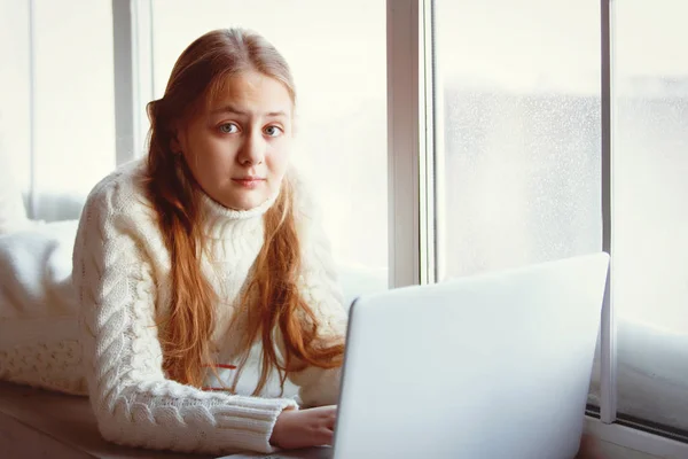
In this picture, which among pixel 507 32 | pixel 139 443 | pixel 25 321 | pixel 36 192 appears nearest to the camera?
pixel 139 443

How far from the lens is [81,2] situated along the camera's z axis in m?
2.24

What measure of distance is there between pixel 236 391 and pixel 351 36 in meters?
0.71

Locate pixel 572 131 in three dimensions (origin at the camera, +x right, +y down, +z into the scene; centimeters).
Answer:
(33, -14, 120)

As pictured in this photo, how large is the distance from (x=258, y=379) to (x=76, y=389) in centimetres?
34

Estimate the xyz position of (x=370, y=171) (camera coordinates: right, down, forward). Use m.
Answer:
(0.05, -0.11, 1.61)

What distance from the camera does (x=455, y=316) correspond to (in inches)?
33.5

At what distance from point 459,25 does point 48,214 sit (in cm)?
135

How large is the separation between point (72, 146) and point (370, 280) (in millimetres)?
1069

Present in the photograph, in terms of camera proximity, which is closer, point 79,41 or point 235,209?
point 235,209

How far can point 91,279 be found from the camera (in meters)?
1.18

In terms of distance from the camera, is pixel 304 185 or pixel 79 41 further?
pixel 79 41

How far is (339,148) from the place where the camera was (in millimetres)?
1680

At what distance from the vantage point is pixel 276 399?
104 cm

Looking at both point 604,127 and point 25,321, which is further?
point 25,321

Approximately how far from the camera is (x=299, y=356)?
1328 mm

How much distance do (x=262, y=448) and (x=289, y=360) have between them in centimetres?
34

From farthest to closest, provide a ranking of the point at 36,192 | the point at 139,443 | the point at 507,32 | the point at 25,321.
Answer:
the point at 36,192 > the point at 25,321 > the point at 507,32 > the point at 139,443

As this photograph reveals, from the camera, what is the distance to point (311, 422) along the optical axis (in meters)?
1.00

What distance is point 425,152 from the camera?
4.78 ft

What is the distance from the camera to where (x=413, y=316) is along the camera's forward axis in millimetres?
812

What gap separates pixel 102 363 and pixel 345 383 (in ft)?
1.50

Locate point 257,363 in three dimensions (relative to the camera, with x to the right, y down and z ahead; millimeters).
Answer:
(-143, 221, 1369)
